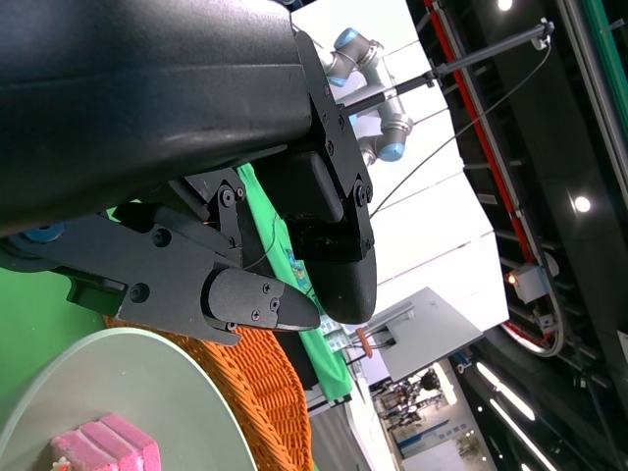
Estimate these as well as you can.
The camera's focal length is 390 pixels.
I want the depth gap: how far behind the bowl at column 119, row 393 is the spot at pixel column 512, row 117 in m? 3.55 m
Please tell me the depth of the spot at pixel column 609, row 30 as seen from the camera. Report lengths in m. 2.20 m
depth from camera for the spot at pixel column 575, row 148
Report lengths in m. 3.22 m
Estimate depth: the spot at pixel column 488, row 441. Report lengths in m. 5.37 m
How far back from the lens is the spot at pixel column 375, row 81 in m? 1.55 m
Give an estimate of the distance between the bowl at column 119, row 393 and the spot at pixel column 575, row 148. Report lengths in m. 3.86 m
